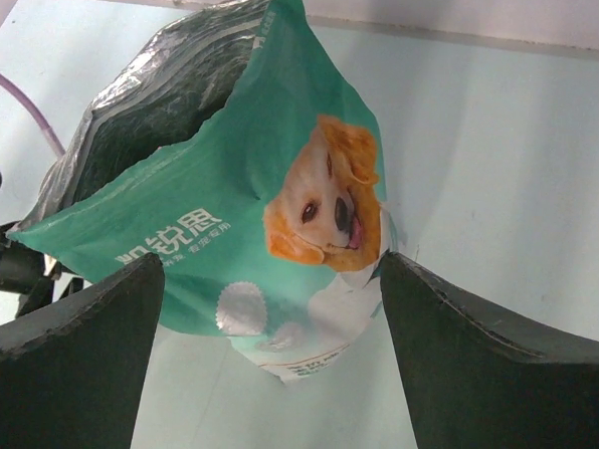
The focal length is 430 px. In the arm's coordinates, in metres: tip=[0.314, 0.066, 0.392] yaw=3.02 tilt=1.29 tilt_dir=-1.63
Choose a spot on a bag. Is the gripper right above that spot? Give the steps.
Bag: at (244, 198)
Spot straight below the gripper: (333, 336)
Error right in the image ≈ -0.027 m
Error up in the image ≈ 0.052 m
Image right, in the arm's axes = (cos(yaw), sin(yaw)) = (cos(3.02), sin(3.02)) = (-0.993, 0.121)
Image up, in the arm's axes = (-sin(yaw), cos(yaw)) = (-0.121, -0.993)
Move = error right × image right + error up × image up = -0.027 × (-0.993, 0.121) + 0.052 × (-0.121, -0.993) = (0.021, -0.055) m
Goal = tip + move = (0.314, 0.066) + (0.021, -0.055) = (0.335, 0.011) m
Distance to move = √(0.021² + (-0.055)²) = 0.059 m
Lined up (within 0.02 m)? 0.059 ≥ 0.02, so no
